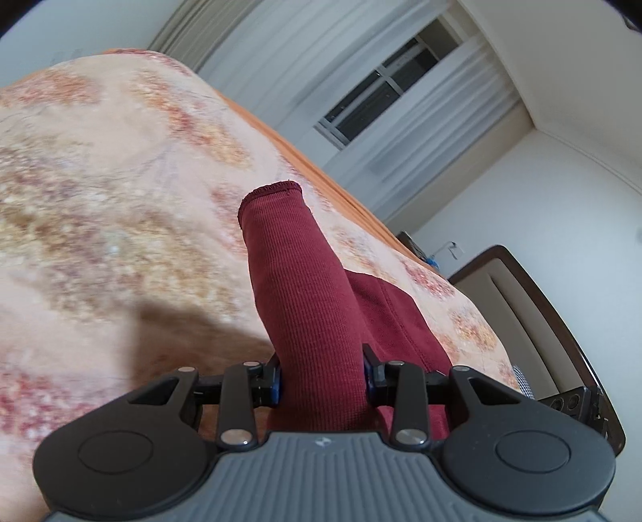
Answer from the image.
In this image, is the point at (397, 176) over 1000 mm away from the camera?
yes
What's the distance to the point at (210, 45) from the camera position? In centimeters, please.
170.1 cm
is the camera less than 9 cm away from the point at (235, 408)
yes
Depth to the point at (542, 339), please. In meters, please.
1.452 m
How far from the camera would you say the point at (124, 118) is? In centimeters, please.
31.6 cm
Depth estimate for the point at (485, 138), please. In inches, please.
97.1 in
